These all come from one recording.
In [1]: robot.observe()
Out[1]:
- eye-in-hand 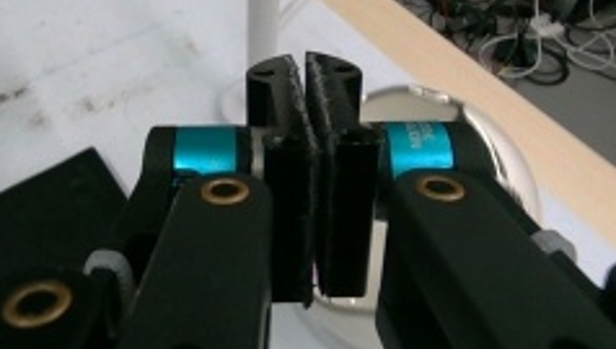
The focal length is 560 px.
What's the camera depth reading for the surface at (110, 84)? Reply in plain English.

Depth: 429 mm.

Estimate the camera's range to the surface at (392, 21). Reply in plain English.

It's roughly 518 mm from the lens.

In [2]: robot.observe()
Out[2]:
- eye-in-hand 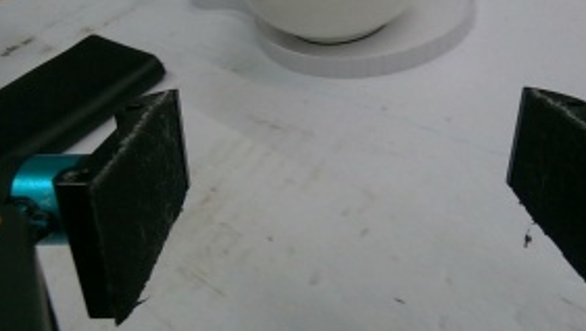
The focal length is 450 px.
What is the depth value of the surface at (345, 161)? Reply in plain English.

Maybe 243 mm.

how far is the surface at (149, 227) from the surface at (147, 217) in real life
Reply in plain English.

2 mm or so.

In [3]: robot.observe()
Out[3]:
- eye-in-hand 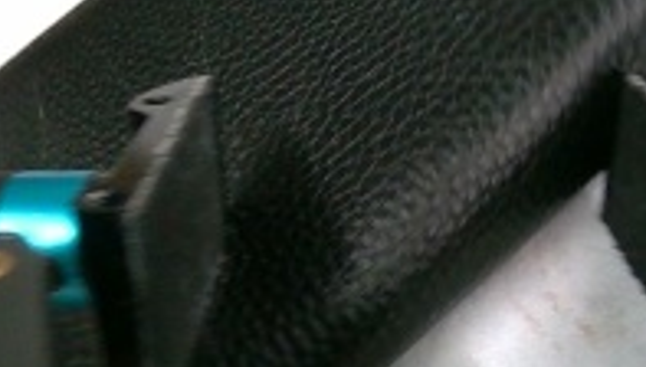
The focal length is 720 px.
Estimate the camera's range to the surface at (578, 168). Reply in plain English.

Approximately 92 mm.

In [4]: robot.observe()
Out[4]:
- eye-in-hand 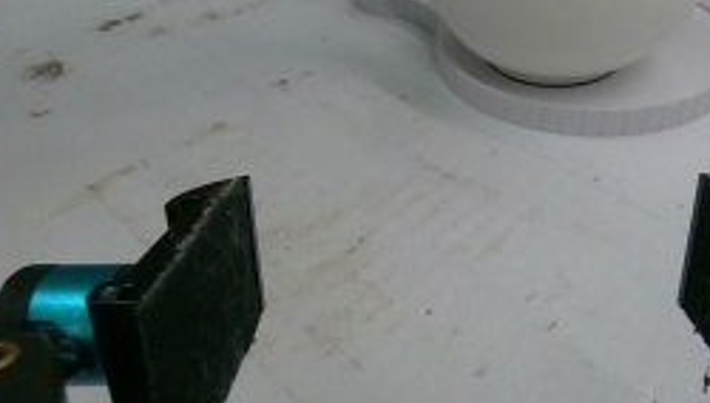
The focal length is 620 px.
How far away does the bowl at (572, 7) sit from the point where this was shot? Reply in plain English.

255 mm.

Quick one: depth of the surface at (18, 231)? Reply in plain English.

About 291 mm from the camera.

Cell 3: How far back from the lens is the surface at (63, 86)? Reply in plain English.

Close to 129 mm.

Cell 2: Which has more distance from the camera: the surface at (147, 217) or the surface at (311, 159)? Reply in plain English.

The surface at (311, 159).

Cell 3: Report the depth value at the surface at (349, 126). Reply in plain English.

Approximately 97 mm.

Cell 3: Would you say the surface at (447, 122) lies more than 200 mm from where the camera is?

no

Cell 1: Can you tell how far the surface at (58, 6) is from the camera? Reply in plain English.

About 476 mm from the camera.

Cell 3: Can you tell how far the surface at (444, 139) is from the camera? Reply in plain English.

About 98 mm from the camera.

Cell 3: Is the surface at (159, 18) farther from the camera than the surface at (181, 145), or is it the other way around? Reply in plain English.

That would be the surface at (159, 18).

